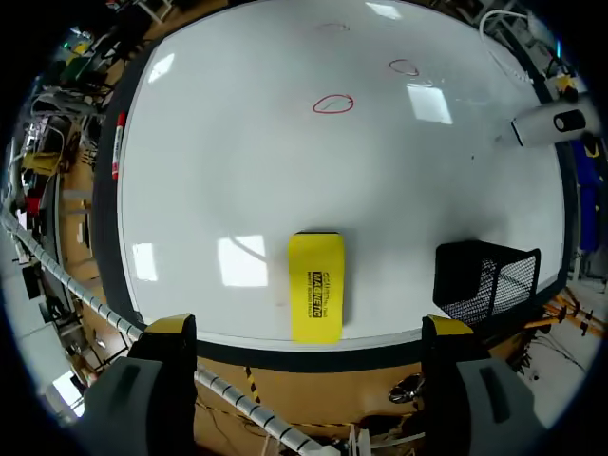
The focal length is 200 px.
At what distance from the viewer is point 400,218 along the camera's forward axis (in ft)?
0.611

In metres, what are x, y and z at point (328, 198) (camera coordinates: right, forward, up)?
(0.019, 0.191, 0.033)

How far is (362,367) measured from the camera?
20.9 centimetres

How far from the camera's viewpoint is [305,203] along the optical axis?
193mm

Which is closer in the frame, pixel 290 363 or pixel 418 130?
pixel 418 130

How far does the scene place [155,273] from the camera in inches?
8.58

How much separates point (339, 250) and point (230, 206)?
12.1 cm

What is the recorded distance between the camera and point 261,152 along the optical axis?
19.2 cm

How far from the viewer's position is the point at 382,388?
1.044 metres

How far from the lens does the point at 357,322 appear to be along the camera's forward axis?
0.199 m

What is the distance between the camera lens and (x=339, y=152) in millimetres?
186

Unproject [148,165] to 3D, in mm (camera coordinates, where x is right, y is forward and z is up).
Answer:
(-227, 205, 95)

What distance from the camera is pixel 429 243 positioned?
7.29 inches

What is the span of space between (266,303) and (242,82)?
267mm

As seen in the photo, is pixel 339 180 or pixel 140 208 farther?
pixel 140 208

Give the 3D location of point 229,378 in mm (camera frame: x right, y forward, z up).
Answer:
(-610, 1146, -1119)

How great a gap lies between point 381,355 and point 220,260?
0.736 feet

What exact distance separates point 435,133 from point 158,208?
0.354m

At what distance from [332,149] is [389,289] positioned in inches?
6.08

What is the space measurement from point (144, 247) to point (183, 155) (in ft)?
0.469

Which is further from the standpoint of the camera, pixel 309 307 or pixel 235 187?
pixel 235 187
